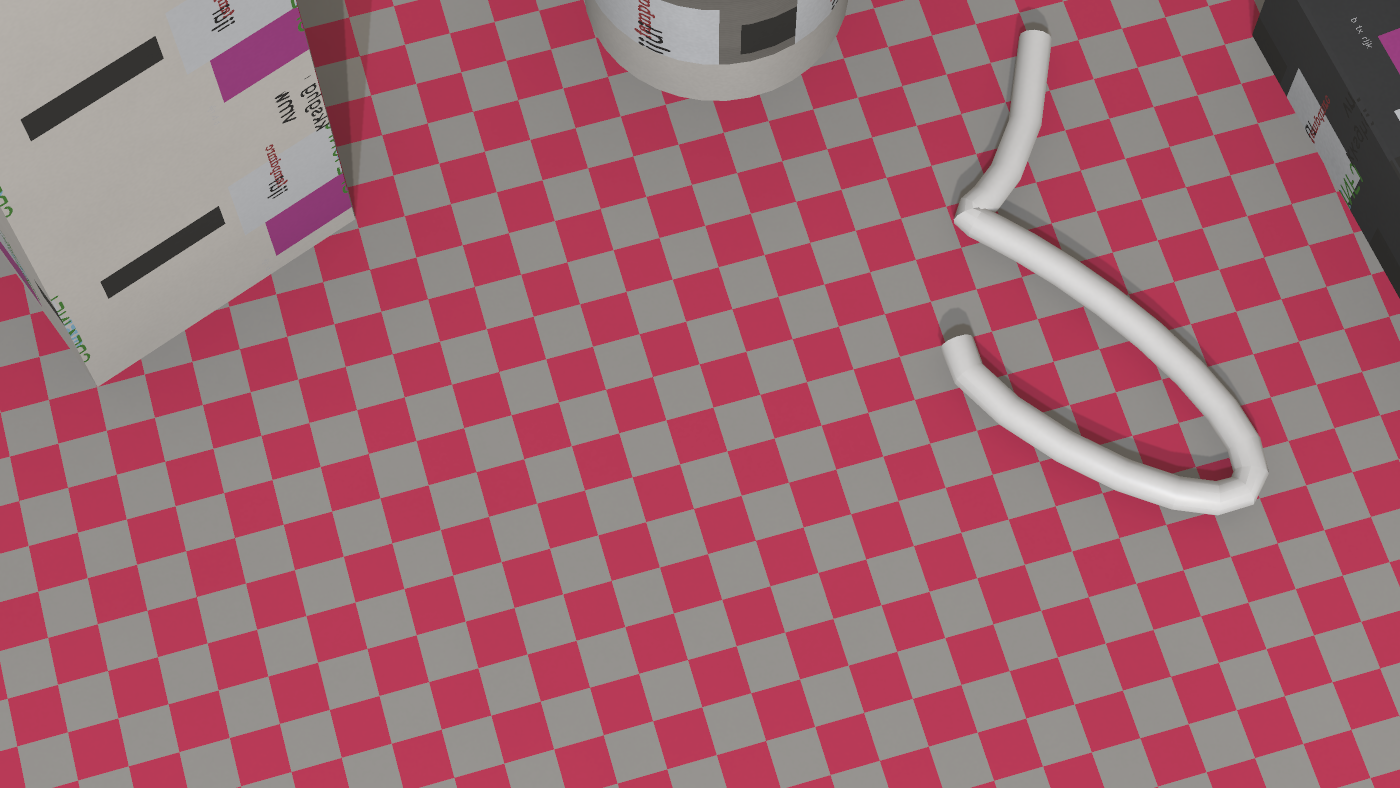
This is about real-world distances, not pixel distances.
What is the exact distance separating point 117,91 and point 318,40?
4.37 inches

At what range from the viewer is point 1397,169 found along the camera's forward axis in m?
0.511

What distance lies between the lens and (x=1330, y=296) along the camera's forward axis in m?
0.532

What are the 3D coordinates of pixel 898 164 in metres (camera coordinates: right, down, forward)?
(0.040, -0.046, 0.543)

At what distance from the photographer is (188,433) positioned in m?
0.521

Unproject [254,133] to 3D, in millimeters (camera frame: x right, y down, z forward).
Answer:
(-80, -47, 486)

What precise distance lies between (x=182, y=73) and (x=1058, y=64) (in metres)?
0.187

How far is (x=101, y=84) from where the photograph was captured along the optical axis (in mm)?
442

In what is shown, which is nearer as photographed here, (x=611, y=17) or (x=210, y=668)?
(x=210, y=668)

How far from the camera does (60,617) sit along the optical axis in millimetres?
507

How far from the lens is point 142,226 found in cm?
48.7

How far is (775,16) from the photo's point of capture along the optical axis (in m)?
0.522

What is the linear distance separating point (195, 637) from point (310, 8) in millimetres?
135

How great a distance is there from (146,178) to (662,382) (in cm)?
10.9

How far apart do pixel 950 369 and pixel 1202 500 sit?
2.12 inches

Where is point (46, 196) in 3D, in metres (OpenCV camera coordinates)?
(-0.110, -0.033, 0.458)

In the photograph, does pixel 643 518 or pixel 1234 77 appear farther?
pixel 1234 77

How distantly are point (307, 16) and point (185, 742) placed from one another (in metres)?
0.153

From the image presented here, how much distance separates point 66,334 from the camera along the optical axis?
0.509 m

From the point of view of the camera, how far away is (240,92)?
0.472 m
